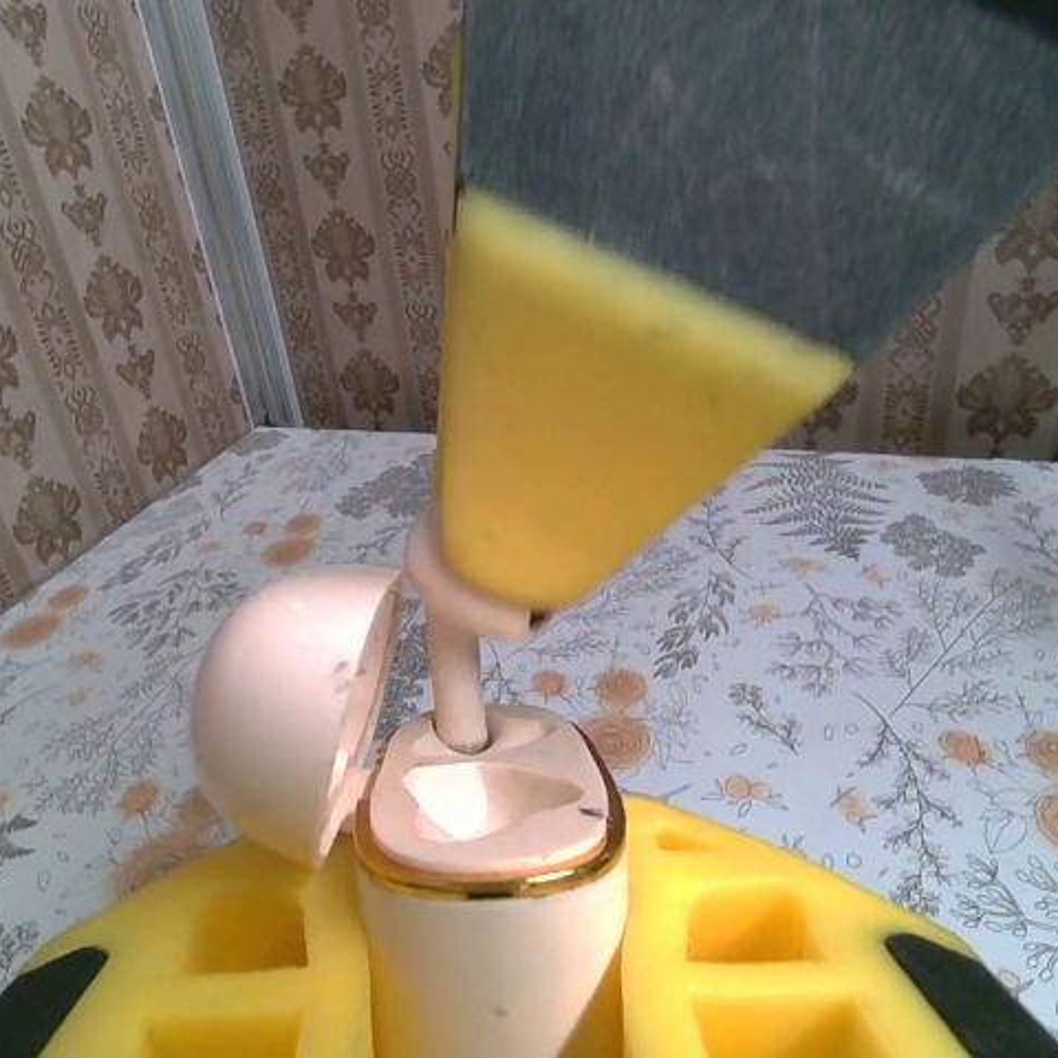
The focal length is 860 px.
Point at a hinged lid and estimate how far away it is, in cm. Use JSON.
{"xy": [287, 695], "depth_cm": 6.0}
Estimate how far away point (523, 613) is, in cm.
9.1
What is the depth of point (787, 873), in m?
0.070
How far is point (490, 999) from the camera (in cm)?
6.0
